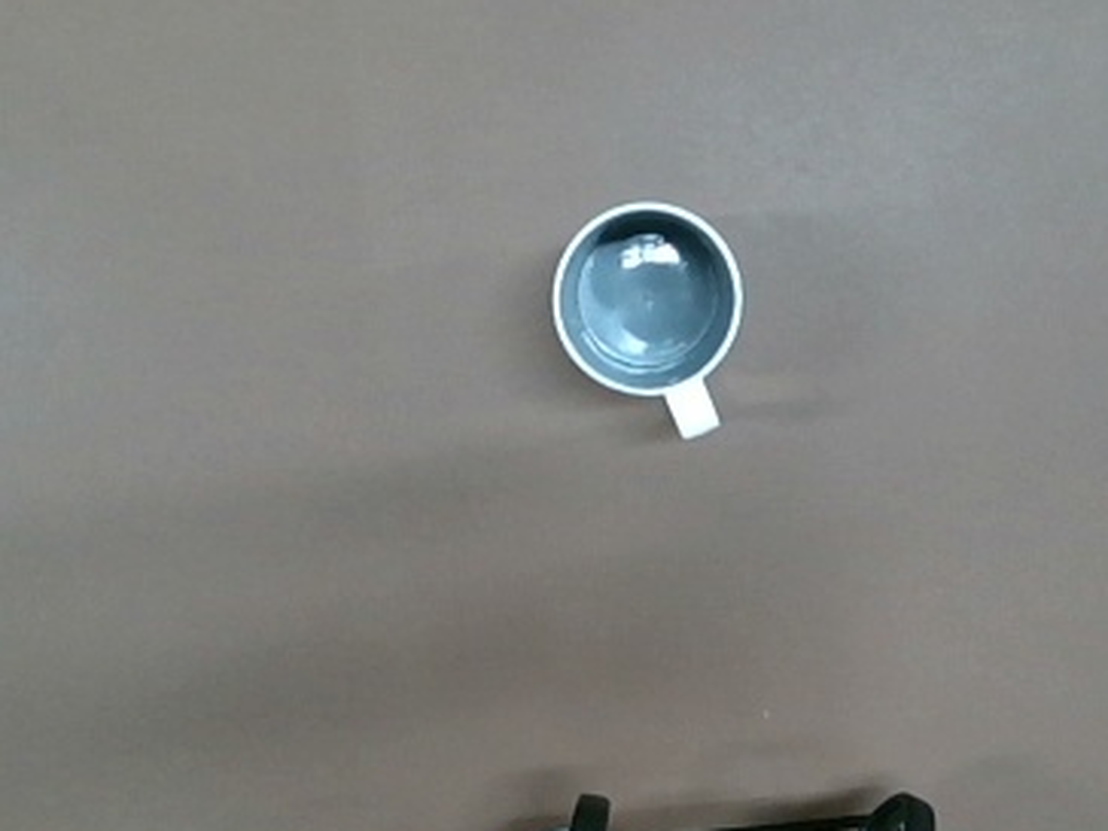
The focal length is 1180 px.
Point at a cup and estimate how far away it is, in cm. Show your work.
Position in the image: (646, 305)
Edge pixels: (555, 294), (736, 334)
Span in pixels = sqrt((736 - 555)**2 + (334 - 294)**2) = 185 px
Real span ~ 9.0 cm
Distance = focal length * real span / span in pixels = 1180 * 9.0 / 185 = 57.4 cm
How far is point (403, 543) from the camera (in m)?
0.628
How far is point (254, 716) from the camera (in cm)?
64.8
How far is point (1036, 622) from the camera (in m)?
0.624
